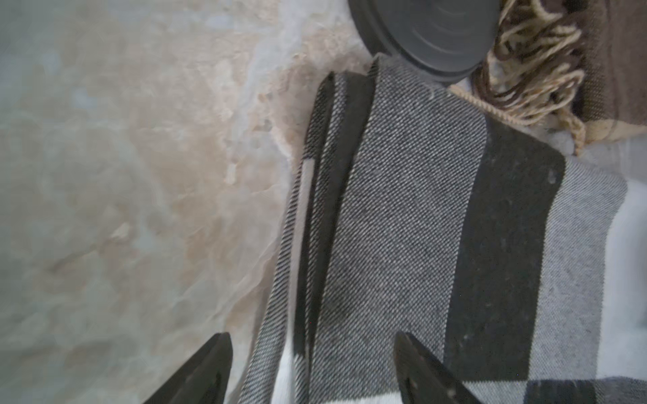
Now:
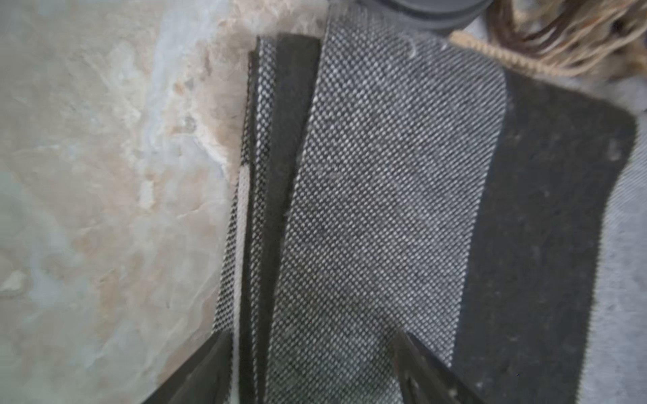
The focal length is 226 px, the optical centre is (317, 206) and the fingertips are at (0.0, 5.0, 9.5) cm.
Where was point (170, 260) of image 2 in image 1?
[243, 226]
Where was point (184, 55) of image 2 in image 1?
[267, 75]
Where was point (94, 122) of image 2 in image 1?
[198, 114]
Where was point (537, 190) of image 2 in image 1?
[504, 199]
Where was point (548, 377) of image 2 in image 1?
[510, 338]
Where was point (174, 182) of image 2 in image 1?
[251, 167]
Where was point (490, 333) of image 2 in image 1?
[473, 299]
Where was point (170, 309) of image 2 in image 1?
[239, 266]
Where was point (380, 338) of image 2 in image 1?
[400, 296]
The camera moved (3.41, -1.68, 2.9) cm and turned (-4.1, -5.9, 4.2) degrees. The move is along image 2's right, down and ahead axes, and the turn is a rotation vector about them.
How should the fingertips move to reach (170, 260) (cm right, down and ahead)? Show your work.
Same point in image 1: (243, 226)
Lens distortion: small
Without the rotation = (243, 226) rotated by (4.1, 5.9, -4.2) degrees = (269, 214)
Shift in x = 269 − 170 = 99 px
Pixels from centre = 269 − 317 = -48 px
Depth = (focal length × move right − pixels from centre × move ahead) / shift = (226 × 3.41 − (-48) × 2.9) / 99 = (770.66 − (-139.2)) / 99 = 909.86 / 99 = 9.2 cm
Right of the camera ≈ -6.0 cm
Down from the camera ≈ 2.0 cm
Offset = (right, down, depth) − fingertips = (-6.0, 2.0, 9.2) − (0.0, 5.0, 9.5) = (-6.0, -3.0, -0.3) cm
Would the fingertips close on that exact spot? no
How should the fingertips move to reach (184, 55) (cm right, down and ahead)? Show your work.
Same point in image 1: (267, 75)
Lens distortion: small
Without the rotation = (267, 75) rotated by (4.1, 5.9, -4.2) degrees = (279, 59)
Shift in x = 279 − 184 = 95 px
Pixels from centre = 279 − 317 = -38 px
Depth = (focal length × move right − pixels from centre × move ahead) / shift = (226 × 3.41 − (-38) × 2.9) / 95 = (770.66 − (-110.2)) / 95 = 880.86 / 95 = 9.3 cm
Right of the camera ≈ -5.5 cm
Down from the camera ≈ -5.8 cm
Offset = (right, down, depth) − fingertips = (-5.5, -5.8, 9.3) − (0.0, 5.0, 9.5) = (-5.5, -10.8, -0.2) cm
Would the fingertips close on that exact spot? no
